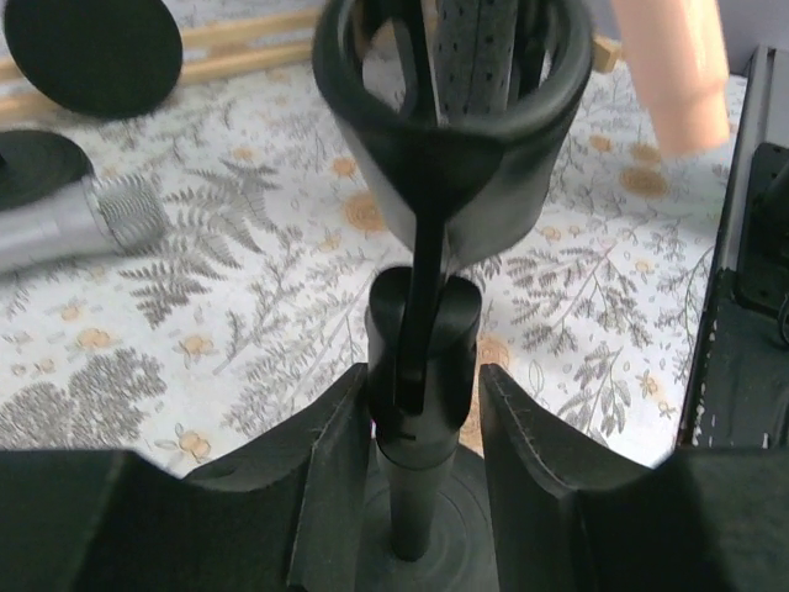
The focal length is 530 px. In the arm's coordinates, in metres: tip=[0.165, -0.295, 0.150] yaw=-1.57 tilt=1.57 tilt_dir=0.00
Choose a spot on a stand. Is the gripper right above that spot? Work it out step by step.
Stand: pixel (0, 172)
Going straight down, the gripper lands at: (413, 523)
Gap right in the image ≈ -0.287 m
Gap up in the image ≈ 0.213 m
Image right, in the arm's axes = (cos(yaw), sin(yaw)) = (cos(-1.57), sin(-1.57)) = (0.001, -1.000)
Image up, in the arm's axes = (-sin(yaw), cos(yaw)) = (1.000, 0.001)
Move = gap right × image right + gap up × image up = -0.287 × (0.001, -1.000) + 0.213 × (1.000, 0.001) = (0.213, 0.287) m
Goal = tip + move = (0.165, -0.295) + (0.213, 0.287) = (0.378, -0.008) m
Length of the move = √(0.213² + 0.287²) = 0.357 m
Lined up (within 0.02 m)? 0.357 ≥ 0.02, so no
